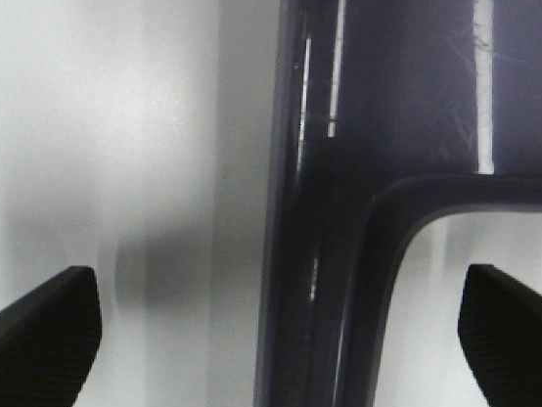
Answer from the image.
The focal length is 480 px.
* **direct distance pixel (347, 192)–pixel (96, 9) (centimeters):** 7.7
* **direct distance pixel (268, 155)–pixel (359, 403) (centimeters):** 8.3
* **direct distance pixel (462, 5)–pixel (207, 302) (centimeters):** 10.3
